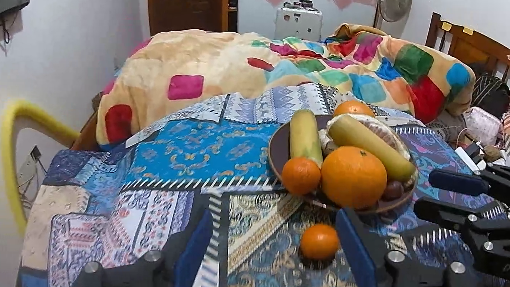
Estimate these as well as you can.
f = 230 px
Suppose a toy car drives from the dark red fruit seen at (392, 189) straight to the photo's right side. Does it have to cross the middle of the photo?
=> No
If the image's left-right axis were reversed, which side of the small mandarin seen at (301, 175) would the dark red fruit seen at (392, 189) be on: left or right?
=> Left
